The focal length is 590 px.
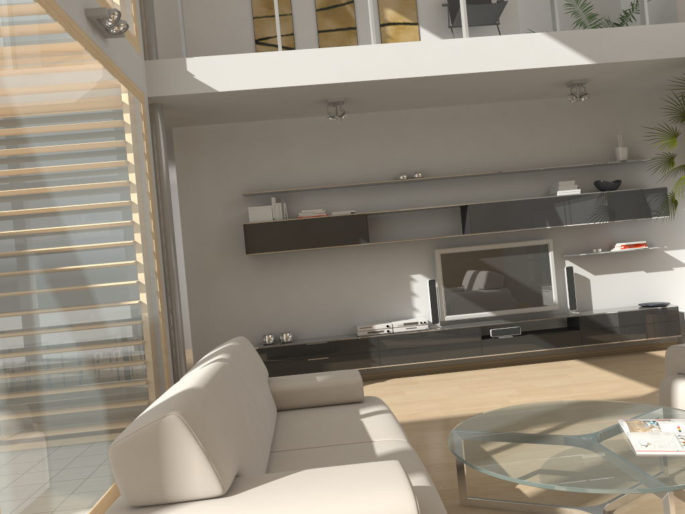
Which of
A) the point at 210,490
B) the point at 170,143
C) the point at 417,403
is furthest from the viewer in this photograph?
the point at 170,143

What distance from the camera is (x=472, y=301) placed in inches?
237

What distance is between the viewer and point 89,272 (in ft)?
10.6

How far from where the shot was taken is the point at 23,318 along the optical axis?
2439 mm

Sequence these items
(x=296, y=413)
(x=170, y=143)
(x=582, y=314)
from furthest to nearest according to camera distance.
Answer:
1. (x=170, y=143)
2. (x=582, y=314)
3. (x=296, y=413)

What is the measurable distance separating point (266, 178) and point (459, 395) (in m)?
2.82

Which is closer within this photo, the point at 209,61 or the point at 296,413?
the point at 296,413

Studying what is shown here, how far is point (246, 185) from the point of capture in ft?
19.7

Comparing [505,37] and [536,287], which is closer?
[505,37]

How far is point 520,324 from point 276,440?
404 centimetres

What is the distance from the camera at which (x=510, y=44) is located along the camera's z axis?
5047 millimetres

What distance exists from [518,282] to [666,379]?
9.18 feet

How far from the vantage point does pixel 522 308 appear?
19.9 ft

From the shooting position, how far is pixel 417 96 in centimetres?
563

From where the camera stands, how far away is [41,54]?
112 inches

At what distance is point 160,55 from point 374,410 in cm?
448

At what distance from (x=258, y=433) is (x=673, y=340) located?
17.8 ft

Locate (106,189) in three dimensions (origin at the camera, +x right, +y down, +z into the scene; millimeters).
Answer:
(-1443, -410, 3620)

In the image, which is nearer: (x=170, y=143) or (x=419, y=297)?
(x=419, y=297)

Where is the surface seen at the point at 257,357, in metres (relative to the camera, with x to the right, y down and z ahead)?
(-0.47, 0.56, 3.28)

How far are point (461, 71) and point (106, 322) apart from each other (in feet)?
11.3

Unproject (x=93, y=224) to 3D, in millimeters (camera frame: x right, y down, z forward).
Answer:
(-1406, -183, 3347)

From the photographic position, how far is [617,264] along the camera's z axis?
6218 mm
